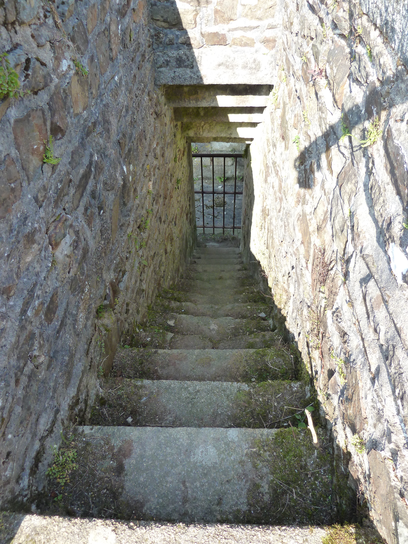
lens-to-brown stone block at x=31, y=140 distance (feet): 3.9
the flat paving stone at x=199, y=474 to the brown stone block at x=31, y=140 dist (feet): 3.9
